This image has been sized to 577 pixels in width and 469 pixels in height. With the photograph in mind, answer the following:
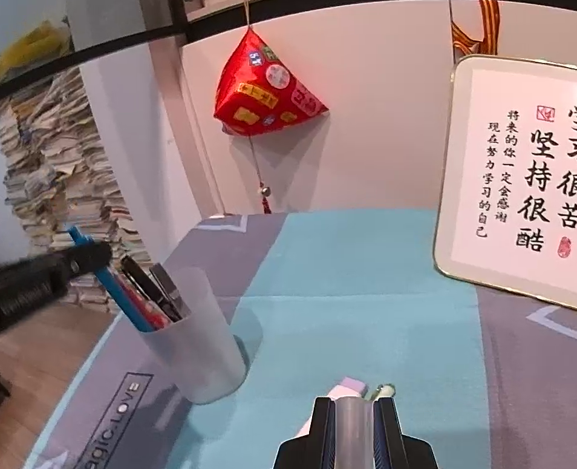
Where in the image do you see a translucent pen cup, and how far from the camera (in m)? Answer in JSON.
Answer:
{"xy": [202, 340], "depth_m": 0.270}

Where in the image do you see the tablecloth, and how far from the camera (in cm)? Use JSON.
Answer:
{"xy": [387, 275], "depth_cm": 38.7}

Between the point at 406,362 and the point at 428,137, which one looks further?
the point at 428,137

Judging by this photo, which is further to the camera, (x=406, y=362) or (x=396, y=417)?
(x=406, y=362)

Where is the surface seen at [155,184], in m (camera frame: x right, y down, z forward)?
(-0.307, -0.125, 0.823)

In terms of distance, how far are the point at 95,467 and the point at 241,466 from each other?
14.9cm

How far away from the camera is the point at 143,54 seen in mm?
650

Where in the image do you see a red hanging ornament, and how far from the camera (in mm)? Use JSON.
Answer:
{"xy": [262, 92], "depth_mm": 570}

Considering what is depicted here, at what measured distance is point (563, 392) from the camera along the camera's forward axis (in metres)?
0.21

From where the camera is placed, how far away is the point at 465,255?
34.7 cm

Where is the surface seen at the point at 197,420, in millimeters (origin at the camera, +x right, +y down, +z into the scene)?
(-83, 153, 284)

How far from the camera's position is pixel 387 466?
7.5 cm

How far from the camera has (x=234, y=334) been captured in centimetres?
36.4

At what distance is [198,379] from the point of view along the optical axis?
0.28m

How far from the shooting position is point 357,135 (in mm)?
668

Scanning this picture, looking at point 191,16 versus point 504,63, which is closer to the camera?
point 504,63

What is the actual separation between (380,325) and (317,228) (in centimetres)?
20.5

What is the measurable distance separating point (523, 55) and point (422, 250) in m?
0.40

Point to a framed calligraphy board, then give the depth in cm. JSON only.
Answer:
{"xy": [534, 178], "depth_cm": 29.5}

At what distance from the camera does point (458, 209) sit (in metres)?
0.35

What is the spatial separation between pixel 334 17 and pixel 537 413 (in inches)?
24.94
